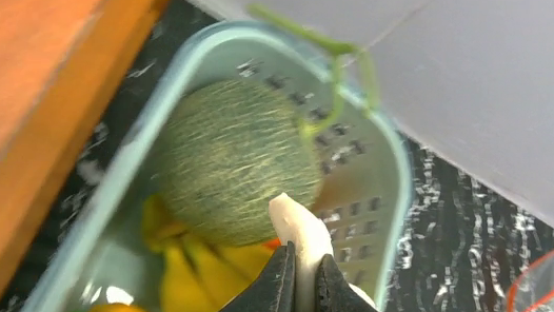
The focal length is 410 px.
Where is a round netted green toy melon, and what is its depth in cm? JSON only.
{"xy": [233, 148], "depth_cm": 25.3}
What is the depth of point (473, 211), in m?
0.67
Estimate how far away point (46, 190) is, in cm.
21.3
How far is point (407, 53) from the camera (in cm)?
50.1
